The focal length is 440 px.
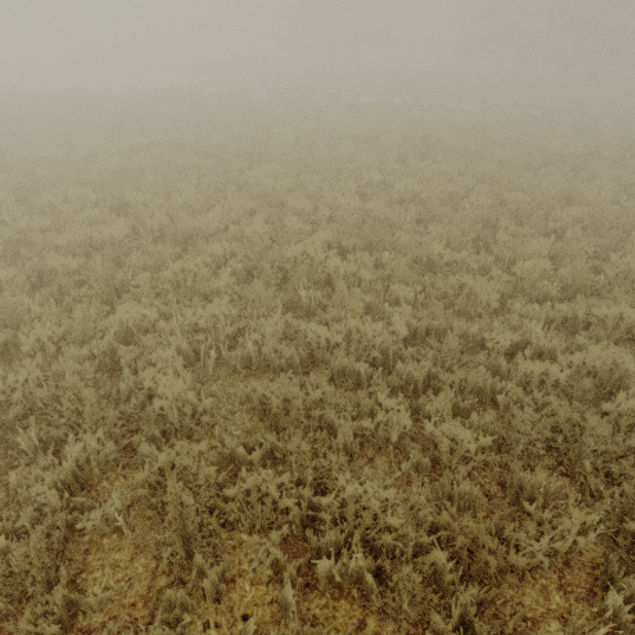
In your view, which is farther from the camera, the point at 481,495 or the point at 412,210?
the point at 412,210

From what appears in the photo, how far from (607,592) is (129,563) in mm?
3531

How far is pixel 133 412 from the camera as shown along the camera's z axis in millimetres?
4413

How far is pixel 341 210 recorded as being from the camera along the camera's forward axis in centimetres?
879

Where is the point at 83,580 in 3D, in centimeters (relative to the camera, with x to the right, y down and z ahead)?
(-180, 198, 353)

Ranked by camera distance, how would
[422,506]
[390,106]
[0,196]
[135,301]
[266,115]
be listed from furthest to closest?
[390,106] → [266,115] → [0,196] → [135,301] → [422,506]

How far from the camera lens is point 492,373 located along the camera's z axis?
5669 millimetres

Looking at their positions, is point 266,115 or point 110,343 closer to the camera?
point 110,343

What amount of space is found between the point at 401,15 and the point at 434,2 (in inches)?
158

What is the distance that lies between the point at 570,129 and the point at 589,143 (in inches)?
117

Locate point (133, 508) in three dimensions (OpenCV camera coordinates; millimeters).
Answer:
(-1593, 1616, 3940)

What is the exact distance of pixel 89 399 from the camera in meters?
4.18

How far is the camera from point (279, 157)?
11884mm

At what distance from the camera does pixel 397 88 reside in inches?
1121

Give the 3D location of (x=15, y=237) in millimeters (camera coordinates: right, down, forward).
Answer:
(-5600, -1498, 7805)

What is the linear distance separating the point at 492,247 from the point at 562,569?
5680 mm

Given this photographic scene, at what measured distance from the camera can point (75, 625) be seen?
3294mm

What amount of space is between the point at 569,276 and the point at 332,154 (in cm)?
799

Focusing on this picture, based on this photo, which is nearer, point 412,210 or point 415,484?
point 415,484

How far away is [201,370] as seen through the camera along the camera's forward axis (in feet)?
17.4

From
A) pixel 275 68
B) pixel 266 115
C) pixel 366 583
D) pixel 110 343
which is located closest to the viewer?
pixel 366 583

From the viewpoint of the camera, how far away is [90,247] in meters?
7.92
